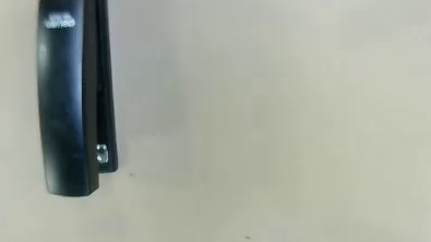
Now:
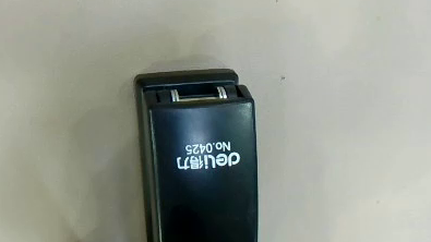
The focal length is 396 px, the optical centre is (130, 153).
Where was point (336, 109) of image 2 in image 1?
[255, 73]
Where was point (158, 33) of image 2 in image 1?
[127, 28]
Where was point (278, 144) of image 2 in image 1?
[214, 98]
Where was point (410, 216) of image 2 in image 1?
[346, 163]
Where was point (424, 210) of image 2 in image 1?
[360, 160]
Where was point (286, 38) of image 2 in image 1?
[210, 27]
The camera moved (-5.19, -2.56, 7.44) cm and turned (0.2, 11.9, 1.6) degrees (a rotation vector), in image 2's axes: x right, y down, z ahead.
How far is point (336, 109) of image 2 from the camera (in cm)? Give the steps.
Same point in image 1: (255, 73)
Lens distortion: too large to triangulate
Estimated depth: about 12.8 cm
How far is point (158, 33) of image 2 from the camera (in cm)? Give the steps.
Same point in image 1: (127, 28)
Lens distortion: small
Without the rotation = (127, 28) rotated by (-0.2, -11.9, -1.6) degrees = (40, 28)
Parallax in x = 40 - 158 = -118 px
Pixels from centre = 40 - 130 = -90 px
Depth = (focal length * move right - pixels from centre * move ahead) / parallax = (396 * (-5.19) - (-90) * 7.44) / (-118) = (-2055.24 - (-669.6)) / (-118) = -1385.64 / (-118) = 11.7 cm
